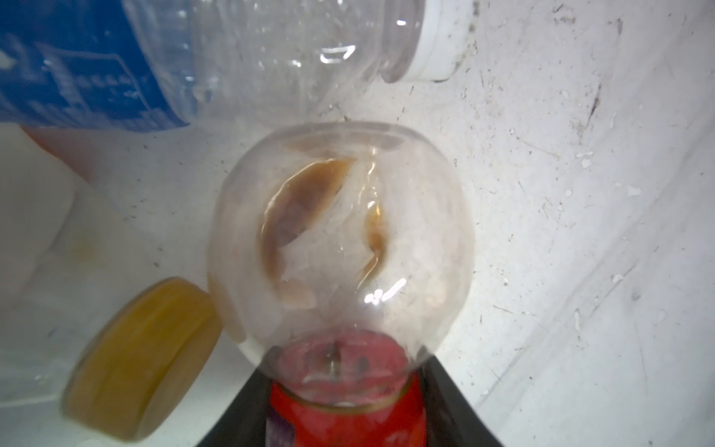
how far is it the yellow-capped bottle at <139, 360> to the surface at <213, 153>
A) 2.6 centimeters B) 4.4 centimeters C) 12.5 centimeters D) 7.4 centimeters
D
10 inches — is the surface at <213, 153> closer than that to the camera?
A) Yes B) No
A
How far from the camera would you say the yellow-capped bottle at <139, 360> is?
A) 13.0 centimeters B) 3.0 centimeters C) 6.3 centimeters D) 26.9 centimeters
C
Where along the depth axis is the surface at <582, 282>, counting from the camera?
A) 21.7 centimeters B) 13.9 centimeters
B
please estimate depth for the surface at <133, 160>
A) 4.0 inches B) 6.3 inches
A
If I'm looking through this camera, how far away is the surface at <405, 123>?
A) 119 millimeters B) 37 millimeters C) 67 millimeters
A
